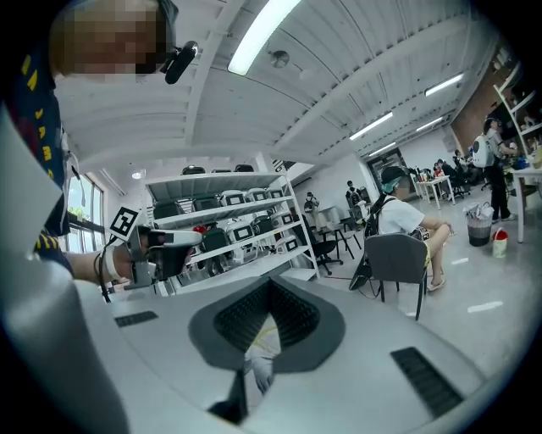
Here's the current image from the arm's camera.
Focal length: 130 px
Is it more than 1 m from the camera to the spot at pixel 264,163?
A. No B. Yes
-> B.
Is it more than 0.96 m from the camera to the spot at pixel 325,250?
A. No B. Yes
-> B.
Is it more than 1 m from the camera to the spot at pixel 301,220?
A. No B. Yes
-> B.
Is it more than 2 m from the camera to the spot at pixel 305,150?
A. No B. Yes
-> B.
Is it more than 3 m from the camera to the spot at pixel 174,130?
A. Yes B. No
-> B.
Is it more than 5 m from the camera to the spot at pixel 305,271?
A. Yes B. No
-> B.
